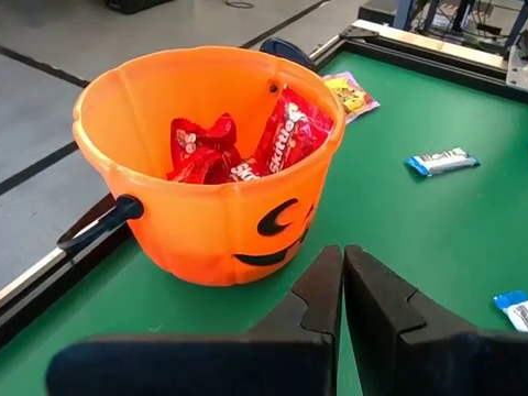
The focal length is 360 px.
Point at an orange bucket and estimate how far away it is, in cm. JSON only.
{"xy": [220, 232], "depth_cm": 21.3}
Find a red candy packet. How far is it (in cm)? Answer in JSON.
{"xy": [299, 125], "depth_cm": 28.4}
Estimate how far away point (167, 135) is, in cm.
31.4
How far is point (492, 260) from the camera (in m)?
0.34
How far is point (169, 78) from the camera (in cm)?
29.6
